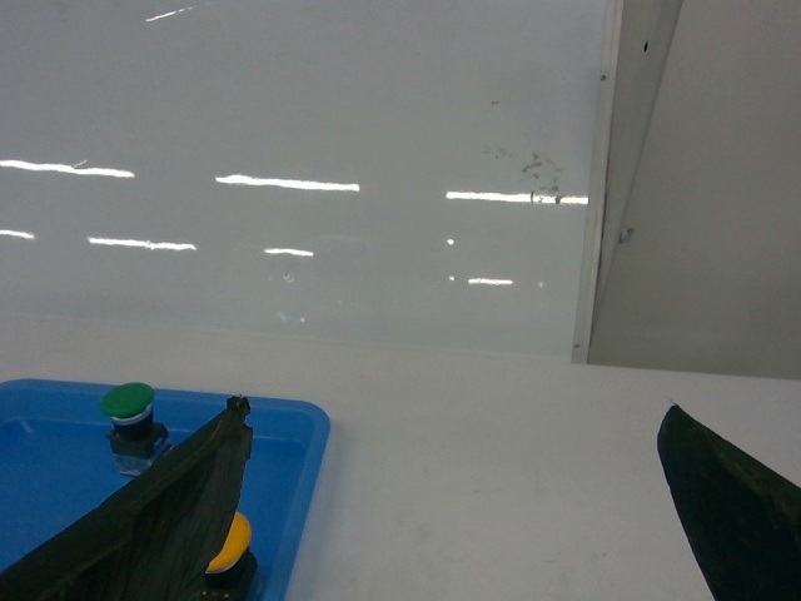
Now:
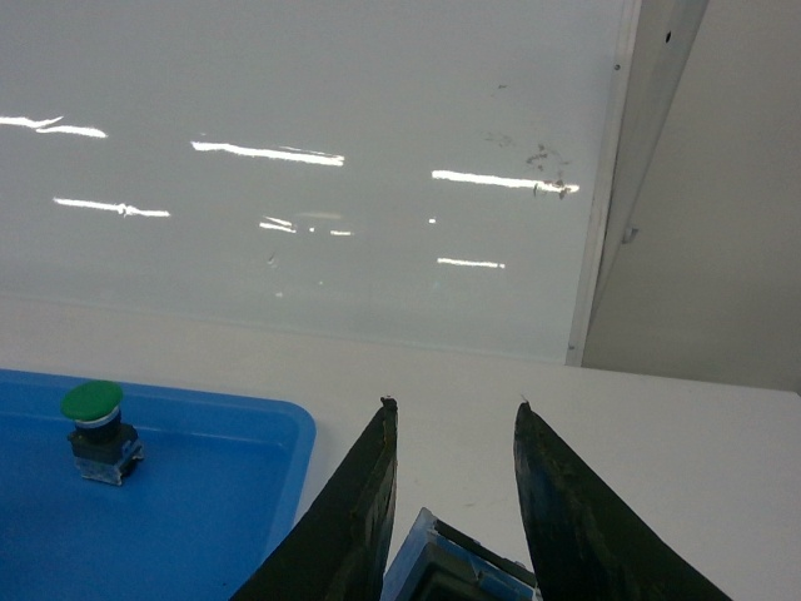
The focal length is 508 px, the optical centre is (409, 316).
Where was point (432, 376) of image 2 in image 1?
[442, 377]
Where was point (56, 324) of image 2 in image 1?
[94, 345]
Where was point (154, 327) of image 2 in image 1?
[182, 344]
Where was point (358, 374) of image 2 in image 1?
[372, 378]
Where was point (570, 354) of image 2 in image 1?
[575, 353]
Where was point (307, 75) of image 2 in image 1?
[313, 105]
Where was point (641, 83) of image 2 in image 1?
[625, 90]
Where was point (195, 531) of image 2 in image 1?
hidden
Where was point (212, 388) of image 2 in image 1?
[235, 395]
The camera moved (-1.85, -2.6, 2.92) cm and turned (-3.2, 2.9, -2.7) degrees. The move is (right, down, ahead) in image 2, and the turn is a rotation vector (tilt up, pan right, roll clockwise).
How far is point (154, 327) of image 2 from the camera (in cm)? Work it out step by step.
Match in image 1: (182, 344)
Lens distortion: small
With the camera's turn undone = (182, 344) rotated by (3.2, -2.9, 2.7) degrees = (150, 304)
Disparity in y = 304 - 327 = -23 px
Pixels from centre = 304 - 316 = -12 px
Depth = (focal length × move down - pixels from centre × move ahead) / disparity = (508 × (-2.6) - (-12) × 2.92) / (-23) = (-1320.8 - (-35.04)) / (-23) = -1285.76 / (-23) = 55.9 cm
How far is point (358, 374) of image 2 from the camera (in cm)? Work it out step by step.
Match in image 1: (372, 378)
Lens distortion: small
With the camera's turn undone = (372, 378) rotated by (3.2, -2.9, 2.7) degrees = (344, 347)
Disparity in y = 347 - 374 = -27 px
Pixels from centre = 347 - 316 = 31 px
Depth = (focal length × move down - pixels from centre × move ahead) / disparity = (508 × (-2.6) - 31 × 2.92) / (-27) = (-1320.8 - 90.52) / (-27) = -1411.32 / (-27) = 52.3 cm
